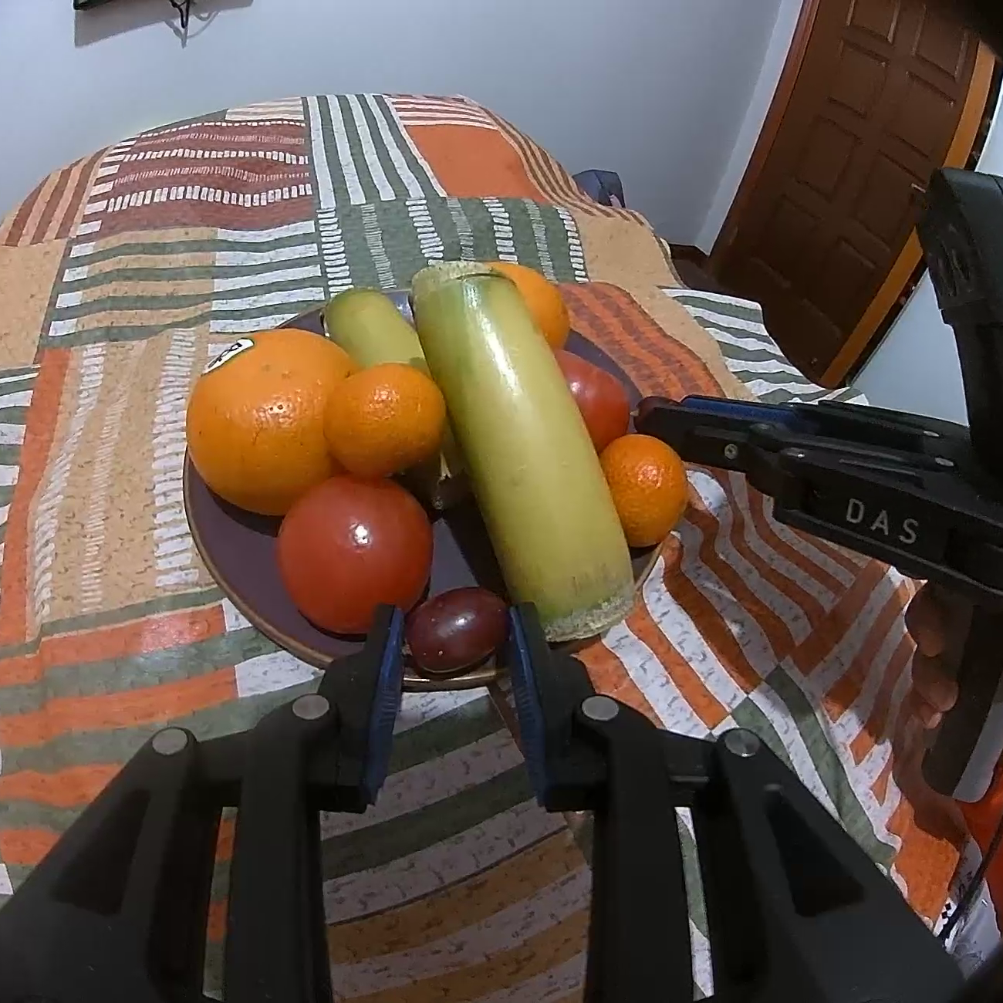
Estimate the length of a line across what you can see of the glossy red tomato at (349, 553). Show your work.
Physical size ≈ 4.5 cm
Opposite edges: (285, 587), (425, 514)
Size in the image = sqrt((425 - 285)^2 + (587 - 514)^2) = 158 px
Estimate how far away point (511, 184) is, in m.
0.360
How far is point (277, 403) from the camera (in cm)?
13.2
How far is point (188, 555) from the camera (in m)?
0.149
